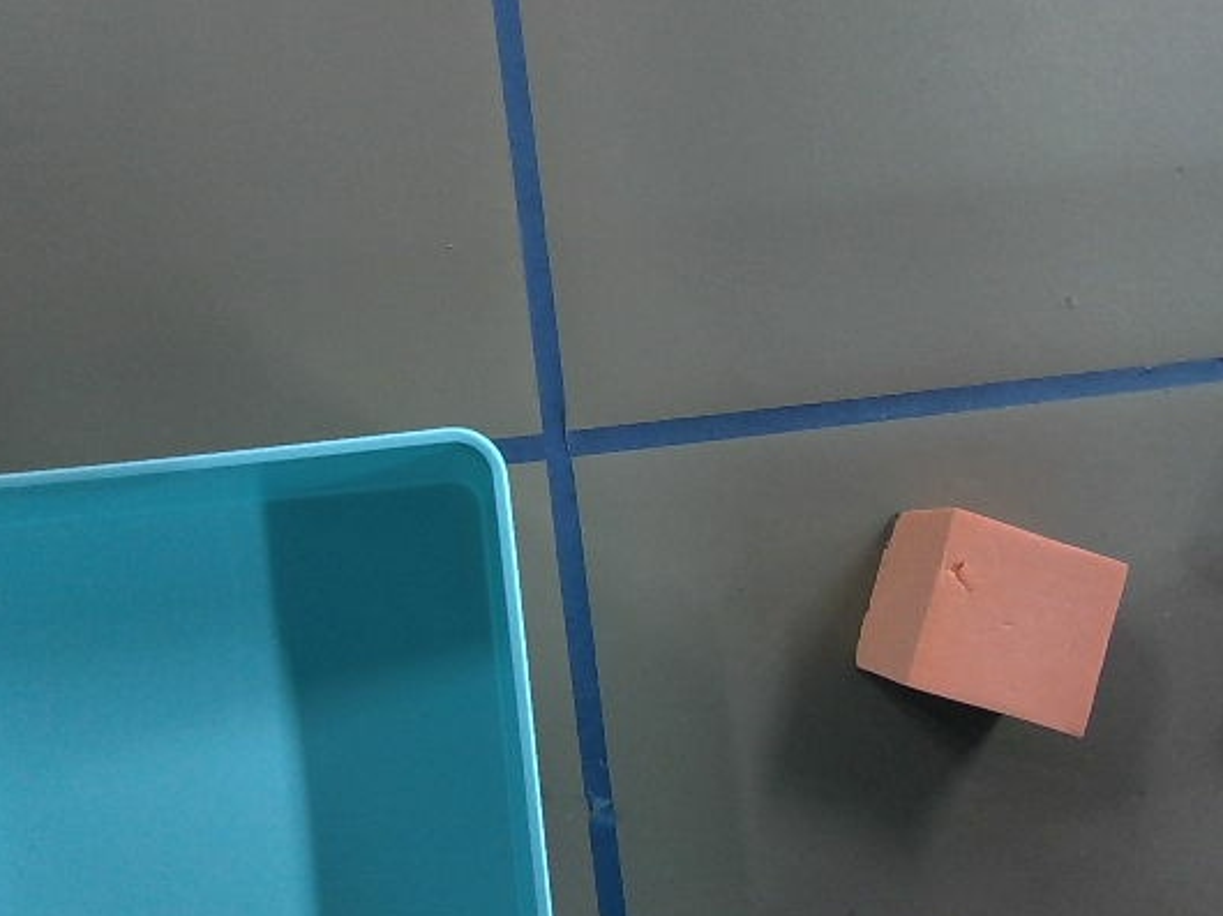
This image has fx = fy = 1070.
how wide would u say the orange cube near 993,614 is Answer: The orange cube near 993,614 has a width of 3.1 in.
